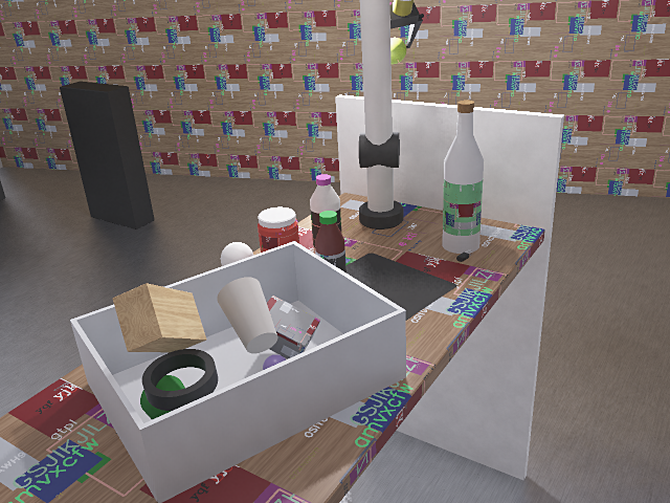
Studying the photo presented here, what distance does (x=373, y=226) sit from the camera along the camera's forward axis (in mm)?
1468

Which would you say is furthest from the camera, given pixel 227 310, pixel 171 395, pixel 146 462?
pixel 227 310

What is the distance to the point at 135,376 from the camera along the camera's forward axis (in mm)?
1027

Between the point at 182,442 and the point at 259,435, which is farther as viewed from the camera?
the point at 259,435

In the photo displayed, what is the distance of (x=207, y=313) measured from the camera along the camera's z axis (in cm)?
110.1

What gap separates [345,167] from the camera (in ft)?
5.392

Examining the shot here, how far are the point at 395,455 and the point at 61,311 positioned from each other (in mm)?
1554

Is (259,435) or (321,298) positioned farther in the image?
(321,298)

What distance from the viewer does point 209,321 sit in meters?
1.109

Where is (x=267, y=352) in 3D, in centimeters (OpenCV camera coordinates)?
(-11.1, 16.5, 106.8)

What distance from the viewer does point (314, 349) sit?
0.869 metres

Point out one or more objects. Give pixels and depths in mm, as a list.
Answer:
- bottle (463,187): 1281 mm
- cup (248,313): 925 mm
- box (291,327): 1004 mm
- block (158,319): 817 mm

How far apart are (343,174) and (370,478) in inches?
32.38

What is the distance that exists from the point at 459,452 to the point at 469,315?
83.7cm

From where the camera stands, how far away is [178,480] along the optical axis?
2.642 feet

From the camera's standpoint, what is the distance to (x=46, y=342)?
245.3 cm

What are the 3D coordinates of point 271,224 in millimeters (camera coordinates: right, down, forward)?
(-121, -51, 1246)

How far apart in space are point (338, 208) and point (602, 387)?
121.8cm
